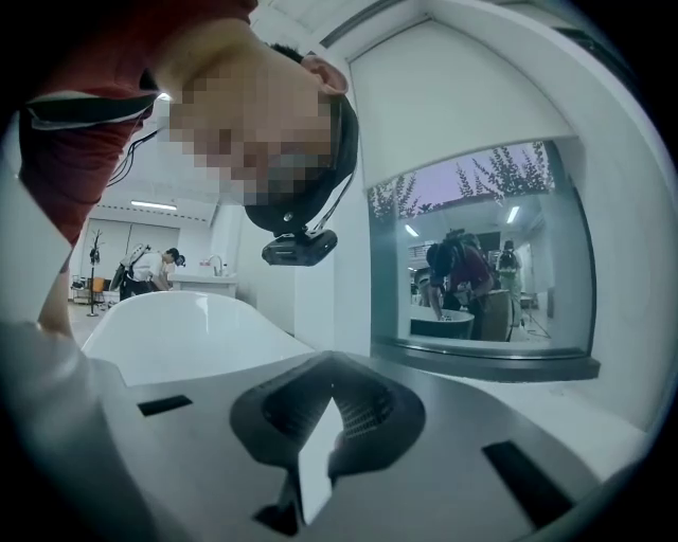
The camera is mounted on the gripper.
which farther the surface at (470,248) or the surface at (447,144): surface at (470,248)
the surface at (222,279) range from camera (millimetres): 963
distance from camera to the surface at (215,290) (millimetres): 954
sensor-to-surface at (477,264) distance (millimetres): 527
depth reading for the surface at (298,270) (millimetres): 575
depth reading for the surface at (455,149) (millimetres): 349
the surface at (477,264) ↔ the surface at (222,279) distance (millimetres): 1406
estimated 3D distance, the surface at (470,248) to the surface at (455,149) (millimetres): 380
